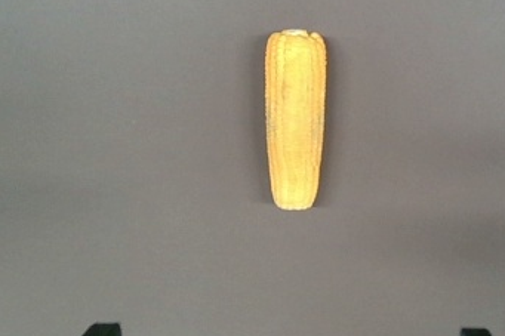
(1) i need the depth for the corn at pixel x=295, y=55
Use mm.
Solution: 459 mm
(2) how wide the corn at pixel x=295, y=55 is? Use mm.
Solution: 48 mm
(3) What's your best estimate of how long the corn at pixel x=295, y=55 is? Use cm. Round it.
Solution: 15 cm
